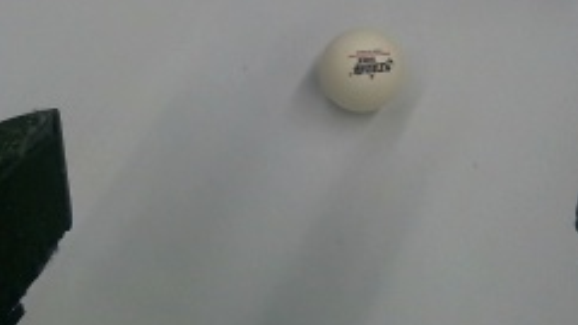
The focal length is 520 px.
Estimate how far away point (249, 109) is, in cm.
27.7
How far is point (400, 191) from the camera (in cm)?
24.7
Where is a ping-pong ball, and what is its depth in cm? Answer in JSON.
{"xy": [360, 68], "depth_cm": 23.6}
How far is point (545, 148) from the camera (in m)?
0.249
